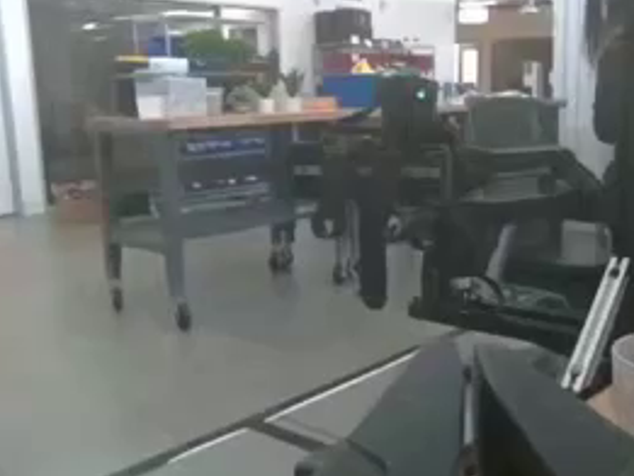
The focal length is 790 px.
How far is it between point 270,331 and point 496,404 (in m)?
3.67

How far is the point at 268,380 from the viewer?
10.231ft

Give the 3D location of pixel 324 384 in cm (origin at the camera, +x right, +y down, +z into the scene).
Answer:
(3.3, 56.7, 305.7)

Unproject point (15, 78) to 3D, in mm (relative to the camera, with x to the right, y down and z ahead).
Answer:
(-2149, -1139, 5909)

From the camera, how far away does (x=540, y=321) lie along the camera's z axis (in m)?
0.88

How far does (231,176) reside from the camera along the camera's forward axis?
13.386 feet

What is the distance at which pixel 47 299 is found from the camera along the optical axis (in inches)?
173.98

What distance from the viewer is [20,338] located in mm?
3802

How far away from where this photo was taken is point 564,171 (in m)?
0.83

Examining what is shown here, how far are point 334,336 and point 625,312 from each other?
2897mm

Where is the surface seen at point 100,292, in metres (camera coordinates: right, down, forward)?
(-1.205, 0.310, 4.562)

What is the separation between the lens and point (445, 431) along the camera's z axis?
0.258 ft

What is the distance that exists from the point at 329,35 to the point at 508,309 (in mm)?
5073

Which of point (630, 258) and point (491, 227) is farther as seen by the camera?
point (491, 227)

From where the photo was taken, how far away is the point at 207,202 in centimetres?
410.5

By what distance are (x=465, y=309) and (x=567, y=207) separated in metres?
0.19

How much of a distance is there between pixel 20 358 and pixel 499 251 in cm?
304.4

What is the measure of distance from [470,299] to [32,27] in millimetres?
5612

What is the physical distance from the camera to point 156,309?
13.747 feet
